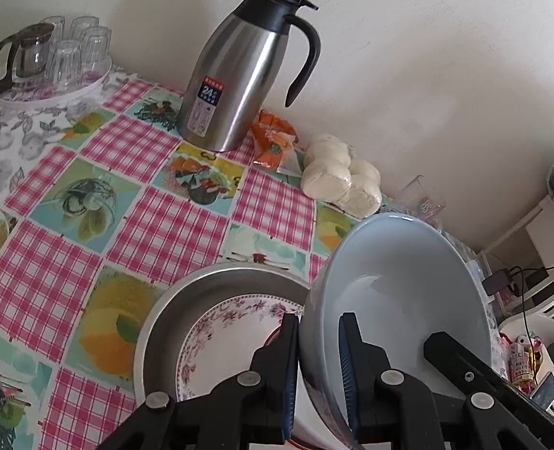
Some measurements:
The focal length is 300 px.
Find the distance between the surface at x=413, y=51 and the camera. Roughly is fine. Use a full sentence.
Answer: Measured from the camera, the surface at x=413, y=51 is 18 in away.
camera distance: the surface at x=128, y=304 less than the surface at x=175, y=112?
Answer: Yes.
What's the distance from my viewpoint to the surface at x=323, y=67? Roughly is fine. Use a full sentence.
Answer: The image puts the surface at x=323, y=67 at a depth of 20 in.
